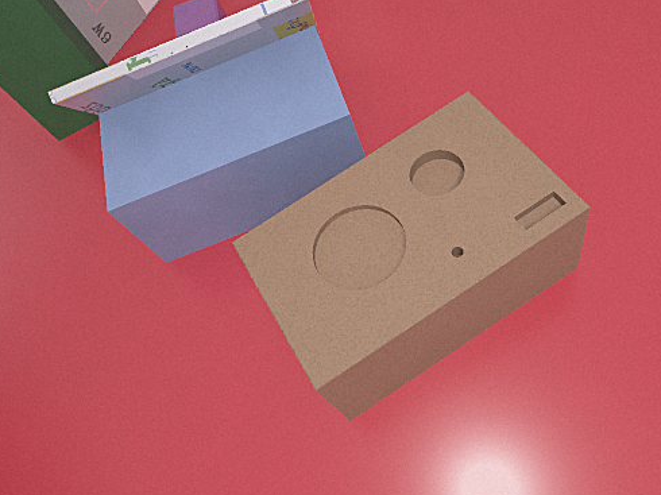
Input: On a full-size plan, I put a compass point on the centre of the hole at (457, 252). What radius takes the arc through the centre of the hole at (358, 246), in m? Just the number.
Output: 0.038
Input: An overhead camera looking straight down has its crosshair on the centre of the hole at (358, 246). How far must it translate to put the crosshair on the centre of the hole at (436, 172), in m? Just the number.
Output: 0.044
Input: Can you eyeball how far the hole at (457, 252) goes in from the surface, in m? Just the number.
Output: 0.007
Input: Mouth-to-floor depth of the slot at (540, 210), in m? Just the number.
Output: 0.004
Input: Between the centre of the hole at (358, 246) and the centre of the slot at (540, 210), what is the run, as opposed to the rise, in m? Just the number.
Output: 0.069
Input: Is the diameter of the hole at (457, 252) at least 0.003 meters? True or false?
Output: True.
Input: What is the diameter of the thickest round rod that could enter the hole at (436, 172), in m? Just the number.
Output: 0.022
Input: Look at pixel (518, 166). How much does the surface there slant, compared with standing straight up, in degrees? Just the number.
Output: 90
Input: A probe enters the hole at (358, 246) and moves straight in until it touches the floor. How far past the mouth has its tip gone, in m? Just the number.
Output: 0.003
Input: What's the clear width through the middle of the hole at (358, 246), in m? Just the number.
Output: 0.037
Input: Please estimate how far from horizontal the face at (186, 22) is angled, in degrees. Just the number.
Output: 1
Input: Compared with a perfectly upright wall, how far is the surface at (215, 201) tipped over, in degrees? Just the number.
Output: 0
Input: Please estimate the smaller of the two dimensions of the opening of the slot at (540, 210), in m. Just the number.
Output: 0.007
